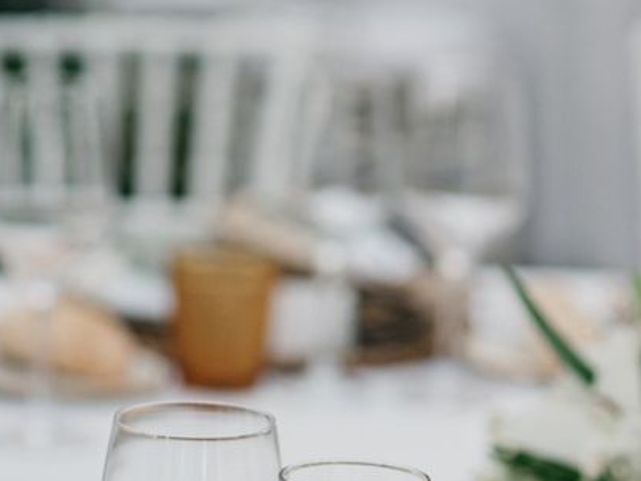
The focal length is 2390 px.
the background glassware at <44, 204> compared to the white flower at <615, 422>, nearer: the white flower
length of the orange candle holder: 0.1 m
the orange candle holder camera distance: 1.6 m
